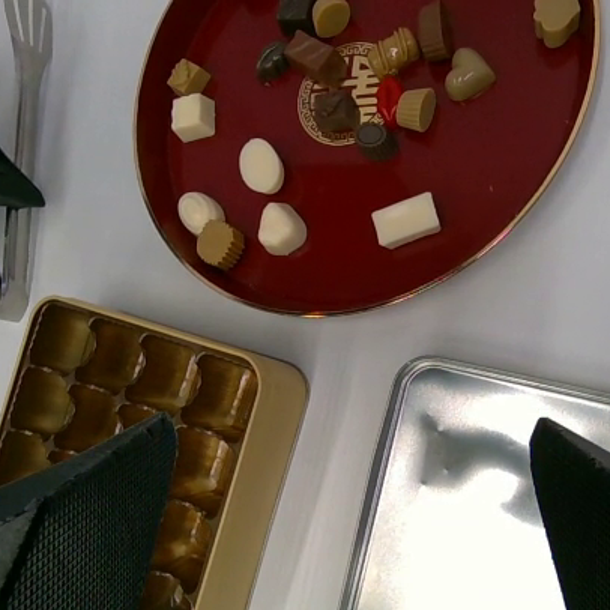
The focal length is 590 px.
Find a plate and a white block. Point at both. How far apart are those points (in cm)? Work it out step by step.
Plate: pixel (490, 154), depth ≈ 33.9 cm
White block: pixel (407, 221), depth ≈ 33.5 cm
Gap in the image plane ≈ 6.3 cm
Depth gap = 33.9 - 33.5 = 0.4 cm
Distance = sqrt(gap in the image plane^2 + depth gap^2) = sqrt(6.3^2 + 0.4^2) = 6.3 cm
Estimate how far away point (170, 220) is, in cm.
39.8
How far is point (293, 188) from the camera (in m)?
0.384
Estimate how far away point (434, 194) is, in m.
0.348
